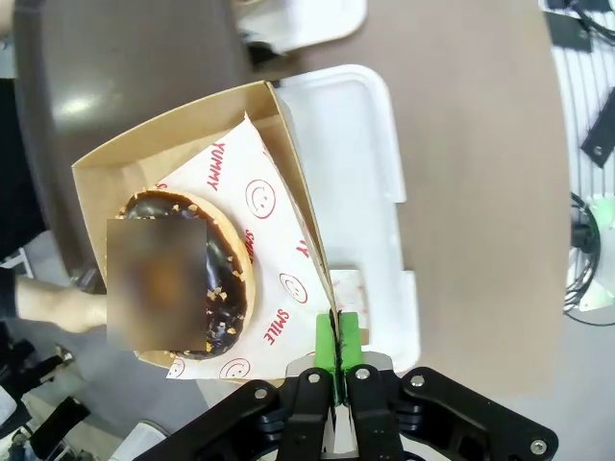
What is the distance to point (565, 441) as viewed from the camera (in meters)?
0.997

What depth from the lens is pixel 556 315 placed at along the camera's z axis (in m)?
0.447

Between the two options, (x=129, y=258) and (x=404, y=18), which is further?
(x=404, y=18)

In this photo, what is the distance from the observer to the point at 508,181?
16.08 inches

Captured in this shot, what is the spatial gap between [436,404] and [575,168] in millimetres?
620

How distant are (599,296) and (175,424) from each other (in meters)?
2.896

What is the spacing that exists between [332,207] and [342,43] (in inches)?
8.79

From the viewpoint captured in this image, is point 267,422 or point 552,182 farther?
point 552,182

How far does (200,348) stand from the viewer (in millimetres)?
163

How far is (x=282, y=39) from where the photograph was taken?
0.395m

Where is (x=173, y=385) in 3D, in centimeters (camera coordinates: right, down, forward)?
(-94.5, 106.8, 219.9)

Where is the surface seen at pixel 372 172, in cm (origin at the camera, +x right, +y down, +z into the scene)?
(8.6, -8.2, 44.7)

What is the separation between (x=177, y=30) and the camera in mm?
257

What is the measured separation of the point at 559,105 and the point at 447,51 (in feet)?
0.557

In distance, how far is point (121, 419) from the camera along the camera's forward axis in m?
2.723

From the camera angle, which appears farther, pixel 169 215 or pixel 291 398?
pixel 169 215

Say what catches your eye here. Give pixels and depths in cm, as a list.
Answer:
- cardboard tray (289,163): 17.0 cm
- chocolate donut (229,288): 15.4 cm

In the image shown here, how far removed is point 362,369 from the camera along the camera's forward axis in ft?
0.360
